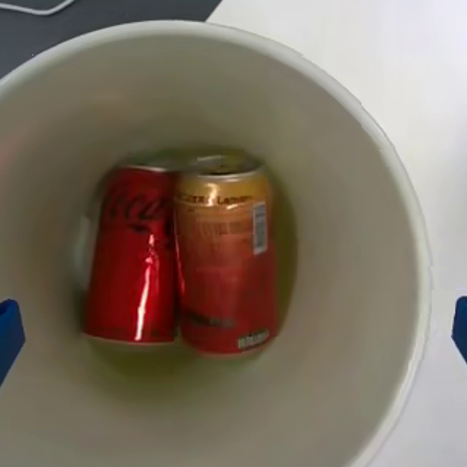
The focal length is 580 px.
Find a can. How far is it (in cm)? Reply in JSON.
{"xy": [227, 258], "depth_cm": 35.1}
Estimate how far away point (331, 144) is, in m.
0.280
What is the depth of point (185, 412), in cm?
33.0
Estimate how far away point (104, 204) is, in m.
0.392
